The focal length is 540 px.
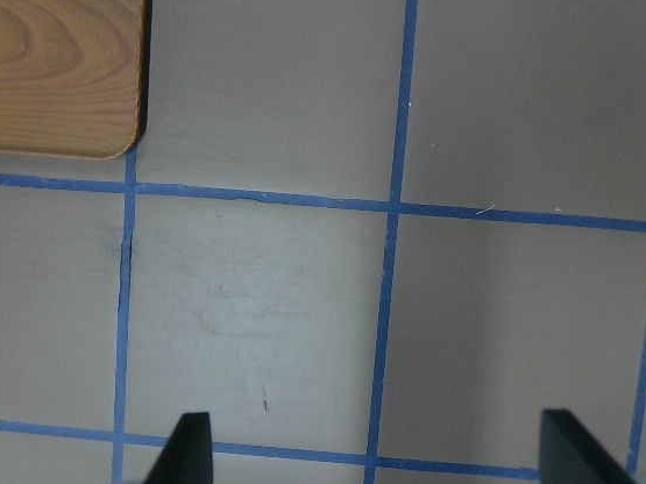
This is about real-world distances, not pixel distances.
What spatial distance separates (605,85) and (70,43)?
1.562 ft

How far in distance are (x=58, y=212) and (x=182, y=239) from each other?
0.12 meters

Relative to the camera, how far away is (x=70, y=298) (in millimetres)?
510

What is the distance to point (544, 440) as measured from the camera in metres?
0.14

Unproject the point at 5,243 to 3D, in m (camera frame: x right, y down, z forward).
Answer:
(-0.297, 0.002, 0.508)

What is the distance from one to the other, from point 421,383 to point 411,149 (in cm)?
21.5

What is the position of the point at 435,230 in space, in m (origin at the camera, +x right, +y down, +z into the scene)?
(0.102, -0.010, 0.485)

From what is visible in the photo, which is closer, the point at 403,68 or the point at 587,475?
the point at 587,475

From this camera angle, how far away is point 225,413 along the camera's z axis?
1.686ft

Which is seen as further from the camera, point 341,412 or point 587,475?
point 341,412

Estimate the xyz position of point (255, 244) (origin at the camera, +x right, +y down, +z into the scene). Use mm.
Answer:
(-62, 3, 495)

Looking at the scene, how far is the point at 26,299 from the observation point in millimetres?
512

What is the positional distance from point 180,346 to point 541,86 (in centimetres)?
40.3

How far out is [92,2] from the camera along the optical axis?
47.6cm

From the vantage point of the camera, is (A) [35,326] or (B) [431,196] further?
(A) [35,326]

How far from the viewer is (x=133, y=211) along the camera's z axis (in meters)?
0.50

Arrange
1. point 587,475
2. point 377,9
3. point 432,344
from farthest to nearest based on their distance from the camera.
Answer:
1. point 432,344
2. point 377,9
3. point 587,475

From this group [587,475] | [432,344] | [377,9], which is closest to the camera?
[587,475]

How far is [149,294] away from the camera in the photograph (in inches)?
19.90

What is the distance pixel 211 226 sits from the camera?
19.50 inches

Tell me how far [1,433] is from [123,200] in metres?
0.26

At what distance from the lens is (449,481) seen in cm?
50.9

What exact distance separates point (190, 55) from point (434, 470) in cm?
44.3
